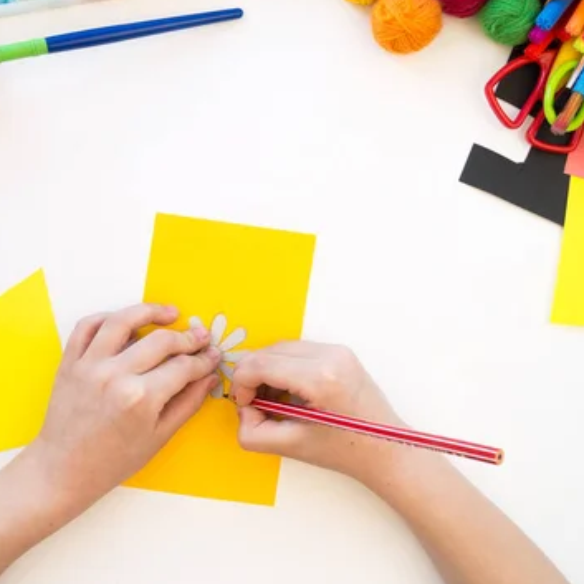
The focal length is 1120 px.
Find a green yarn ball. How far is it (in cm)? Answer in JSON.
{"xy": [510, 14], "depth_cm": 68.1}
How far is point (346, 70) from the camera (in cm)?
71.4
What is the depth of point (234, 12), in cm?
70.4
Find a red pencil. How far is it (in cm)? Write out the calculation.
Position in the image: (384, 432)
Endpoints: (252, 402), (500, 459)
Size in the image = sqrt((500 - 252)**2 + (459 - 402)**2) = 254 px
Physical size ~ 13.2 cm
Depth = focal length * physical size / size in the image = 1120 * 13.2 / 254 = 58.2 cm
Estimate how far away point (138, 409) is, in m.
0.639
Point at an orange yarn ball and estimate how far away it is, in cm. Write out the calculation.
Position in the image: (406, 19)
Endpoints: (376, 38), (439, 2)
Size in the image = sqrt((439 - 376)**2 + (38 - 2)**2) = 73 px
Physical size ~ 4.4 cm
Depth = focal length * physical size / size in the image = 1120 * 4.4 / 73 = 67.5 cm
